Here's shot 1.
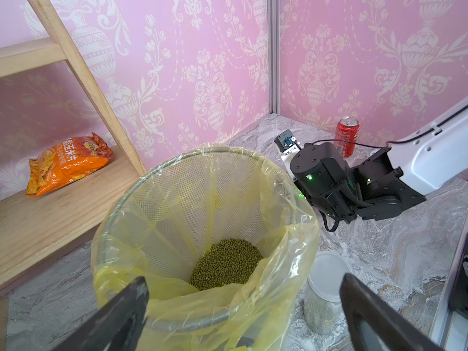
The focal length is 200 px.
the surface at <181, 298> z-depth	195 millimeters
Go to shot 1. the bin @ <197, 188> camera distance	358 millimeters
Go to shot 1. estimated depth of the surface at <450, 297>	348 millimeters
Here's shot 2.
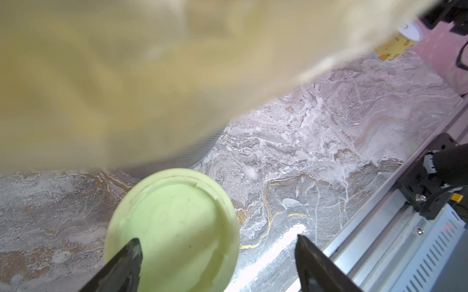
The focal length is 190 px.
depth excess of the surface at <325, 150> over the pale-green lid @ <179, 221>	214 millimeters
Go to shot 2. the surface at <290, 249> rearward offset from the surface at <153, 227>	145 millimeters
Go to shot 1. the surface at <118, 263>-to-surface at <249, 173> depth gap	96 millimeters
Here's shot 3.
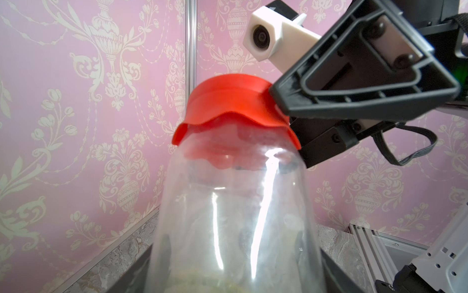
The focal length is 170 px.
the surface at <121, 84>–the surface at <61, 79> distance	135 millimeters
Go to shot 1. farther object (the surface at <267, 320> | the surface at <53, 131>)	the surface at <53, 131>
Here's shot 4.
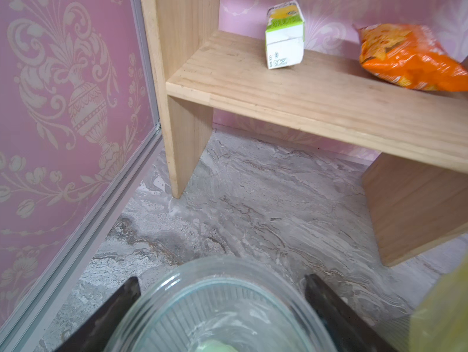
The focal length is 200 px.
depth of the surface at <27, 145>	240 millimeters
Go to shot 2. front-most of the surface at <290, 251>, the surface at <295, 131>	the surface at <290, 251>
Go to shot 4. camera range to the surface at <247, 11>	372 millimeters
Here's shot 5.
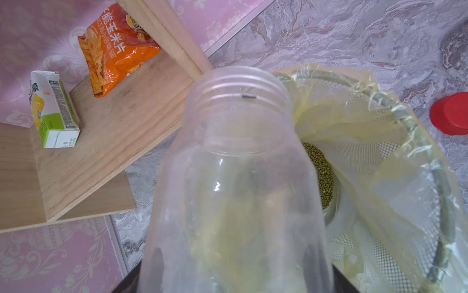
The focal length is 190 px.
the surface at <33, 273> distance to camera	421 millimeters
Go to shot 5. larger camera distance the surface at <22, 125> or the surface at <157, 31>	the surface at <22, 125>
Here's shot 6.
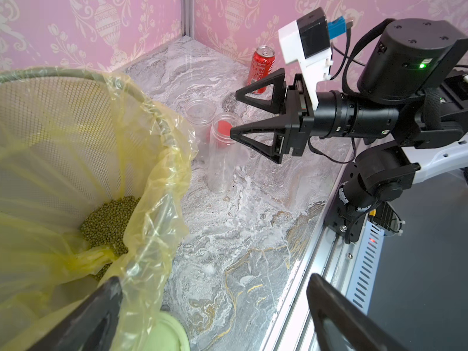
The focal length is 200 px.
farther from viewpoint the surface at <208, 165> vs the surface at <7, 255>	the surface at <208, 165>
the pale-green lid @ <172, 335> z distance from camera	206 millimeters
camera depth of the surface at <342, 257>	424 millimeters
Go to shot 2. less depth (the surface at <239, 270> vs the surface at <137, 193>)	the surface at <137, 193>
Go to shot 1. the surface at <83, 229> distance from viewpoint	337 millimeters
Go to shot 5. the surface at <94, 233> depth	580 millimeters
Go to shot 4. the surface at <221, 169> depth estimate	435 millimeters
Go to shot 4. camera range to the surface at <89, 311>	250 millimeters
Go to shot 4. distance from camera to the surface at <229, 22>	389 millimeters
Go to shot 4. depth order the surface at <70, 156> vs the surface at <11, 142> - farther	the surface at <70, 156>
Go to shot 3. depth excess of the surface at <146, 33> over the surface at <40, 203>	162 millimeters
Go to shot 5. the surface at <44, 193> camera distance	358 millimeters
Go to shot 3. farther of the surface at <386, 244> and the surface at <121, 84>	the surface at <386, 244>
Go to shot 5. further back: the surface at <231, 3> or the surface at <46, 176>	the surface at <231, 3>
